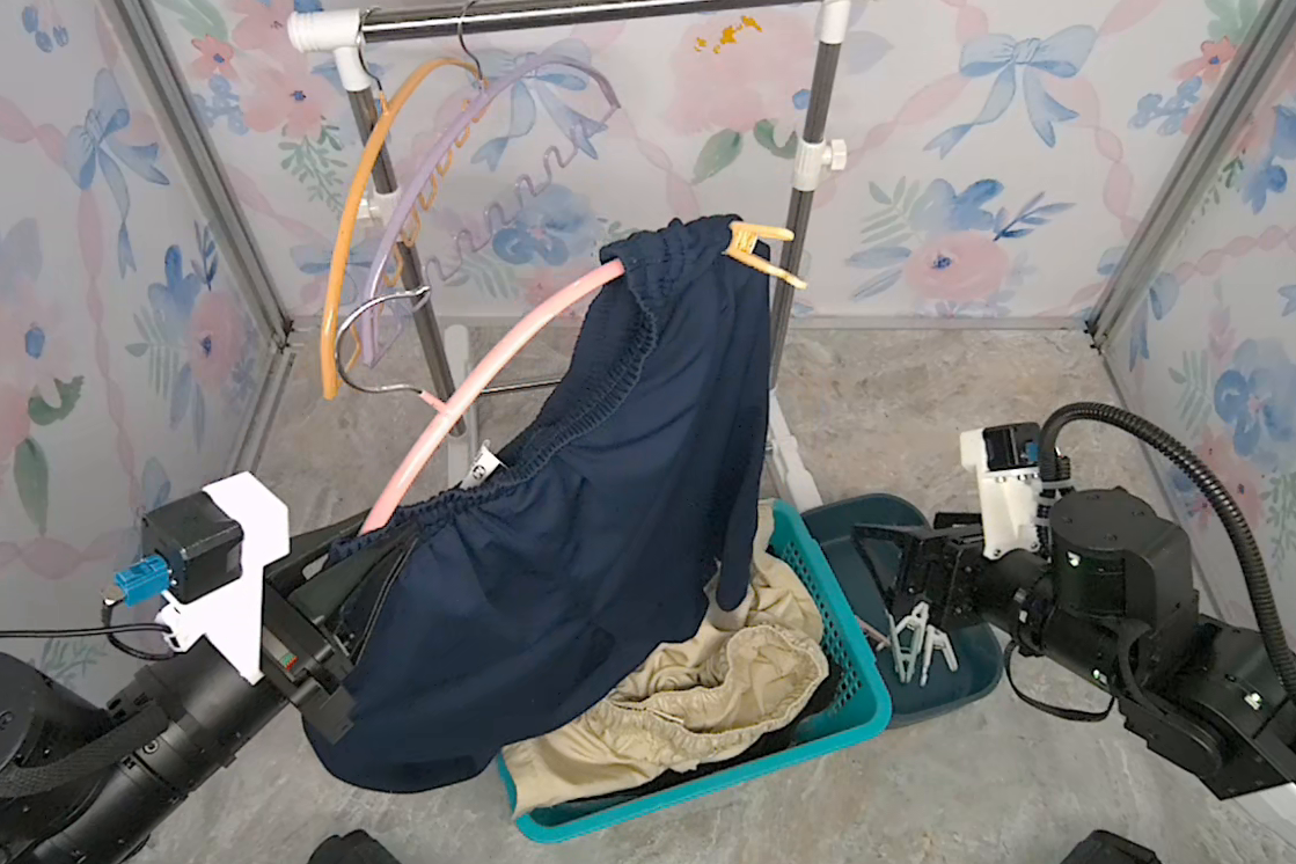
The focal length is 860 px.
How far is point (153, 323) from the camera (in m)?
0.977
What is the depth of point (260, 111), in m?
1.015
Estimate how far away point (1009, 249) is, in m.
1.176
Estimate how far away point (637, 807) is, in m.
0.731
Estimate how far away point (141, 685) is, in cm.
38.7
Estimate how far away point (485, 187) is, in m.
0.676
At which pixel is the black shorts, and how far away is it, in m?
(825, 703), 0.815 m
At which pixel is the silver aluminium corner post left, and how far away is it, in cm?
(181, 100), 97.3 cm
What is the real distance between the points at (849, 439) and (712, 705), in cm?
46.7
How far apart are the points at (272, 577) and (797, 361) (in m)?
0.890
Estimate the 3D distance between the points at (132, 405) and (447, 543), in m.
0.612
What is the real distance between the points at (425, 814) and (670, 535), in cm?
35.2
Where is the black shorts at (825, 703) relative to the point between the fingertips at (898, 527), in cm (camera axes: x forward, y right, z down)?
11.7, -3.4, 18.1
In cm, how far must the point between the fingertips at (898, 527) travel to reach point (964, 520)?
5.3
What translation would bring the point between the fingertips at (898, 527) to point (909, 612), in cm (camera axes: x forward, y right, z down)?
-7.8, -1.5, 5.0
